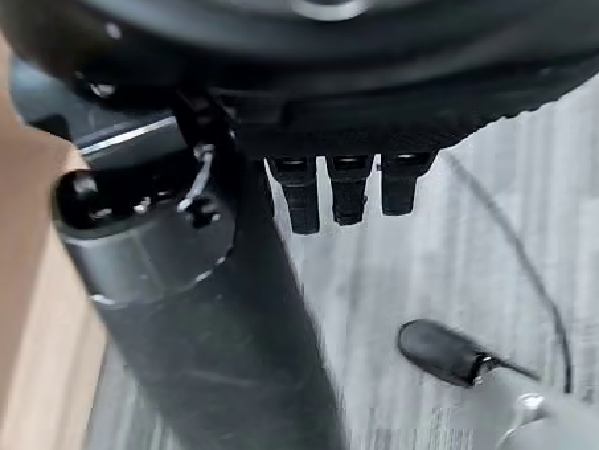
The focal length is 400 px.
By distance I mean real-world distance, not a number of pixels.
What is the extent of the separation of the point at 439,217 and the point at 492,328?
0.176 meters

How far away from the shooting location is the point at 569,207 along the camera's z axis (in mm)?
571

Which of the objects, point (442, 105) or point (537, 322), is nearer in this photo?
point (442, 105)

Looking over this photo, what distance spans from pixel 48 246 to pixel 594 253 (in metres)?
0.815

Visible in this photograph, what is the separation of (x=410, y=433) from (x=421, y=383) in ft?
0.222

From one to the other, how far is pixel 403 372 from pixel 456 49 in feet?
1.865

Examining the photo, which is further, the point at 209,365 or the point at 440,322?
the point at 440,322

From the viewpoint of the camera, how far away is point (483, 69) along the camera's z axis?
4.7 cm

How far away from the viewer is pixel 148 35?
40 millimetres

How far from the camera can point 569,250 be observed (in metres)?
0.553

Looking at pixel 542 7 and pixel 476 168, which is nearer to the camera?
pixel 542 7

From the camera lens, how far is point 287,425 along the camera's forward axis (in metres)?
0.069

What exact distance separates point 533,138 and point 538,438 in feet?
1.672

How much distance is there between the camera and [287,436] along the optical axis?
0.070 m

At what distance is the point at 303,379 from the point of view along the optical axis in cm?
7.0

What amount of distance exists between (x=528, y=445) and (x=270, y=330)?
0.244 meters

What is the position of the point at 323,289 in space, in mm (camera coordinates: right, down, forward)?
(37, 100, 617)

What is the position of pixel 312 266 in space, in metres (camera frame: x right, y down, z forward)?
(0.021, 0.067, 0.633)

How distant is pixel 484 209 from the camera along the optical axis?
59.7 centimetres

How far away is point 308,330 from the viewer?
74 mm

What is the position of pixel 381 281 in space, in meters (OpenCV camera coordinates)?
(0.124, 0.085, 0.601)
